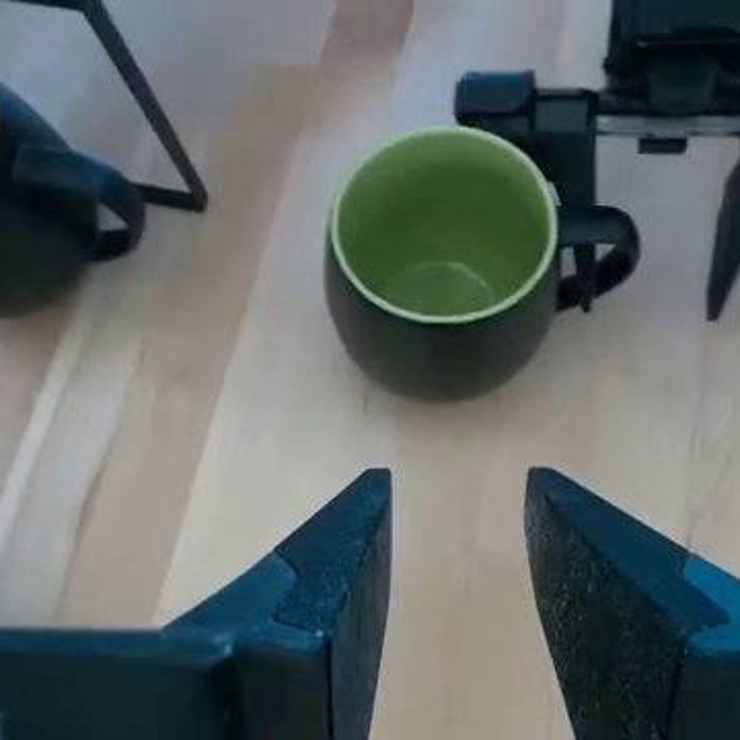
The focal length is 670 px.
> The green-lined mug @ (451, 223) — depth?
Somewhere near 30.2 centimetres.
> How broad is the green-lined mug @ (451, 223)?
About 10.2 centimetres.
